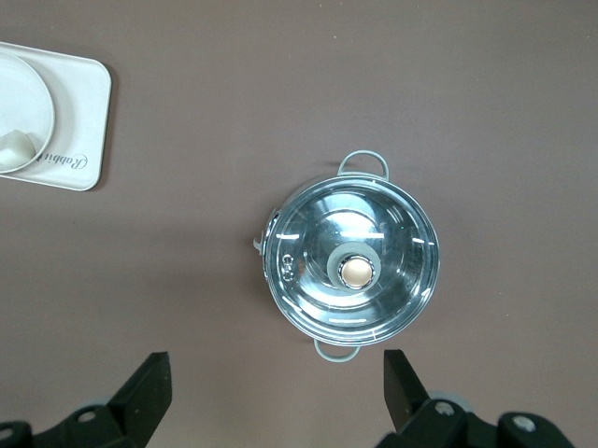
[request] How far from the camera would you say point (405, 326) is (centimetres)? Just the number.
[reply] 50.7
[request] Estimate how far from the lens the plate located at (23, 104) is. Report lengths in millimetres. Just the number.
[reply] 605
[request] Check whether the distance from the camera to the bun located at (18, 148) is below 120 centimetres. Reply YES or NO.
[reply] YES
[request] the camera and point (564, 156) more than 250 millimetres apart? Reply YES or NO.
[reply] YES
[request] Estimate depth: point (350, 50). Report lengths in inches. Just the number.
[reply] 23.4
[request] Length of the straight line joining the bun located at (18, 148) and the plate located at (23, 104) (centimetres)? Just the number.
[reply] 8.6
